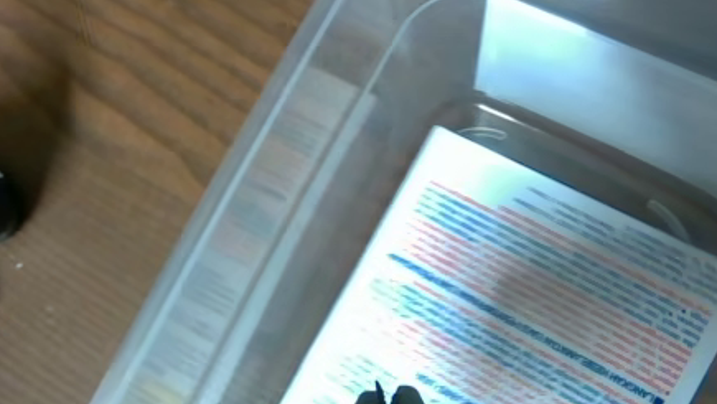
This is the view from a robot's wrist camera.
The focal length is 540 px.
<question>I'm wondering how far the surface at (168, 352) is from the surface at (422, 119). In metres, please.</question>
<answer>They're about 0.128 m apart.</answer>
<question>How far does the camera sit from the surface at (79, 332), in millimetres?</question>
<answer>That's 211 mm.</answer>
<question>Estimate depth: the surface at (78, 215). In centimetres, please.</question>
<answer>Estimated at 22.2 cm.</answer>
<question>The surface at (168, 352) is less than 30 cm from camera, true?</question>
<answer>yes</answer>
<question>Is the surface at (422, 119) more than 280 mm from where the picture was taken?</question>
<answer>no</answer>
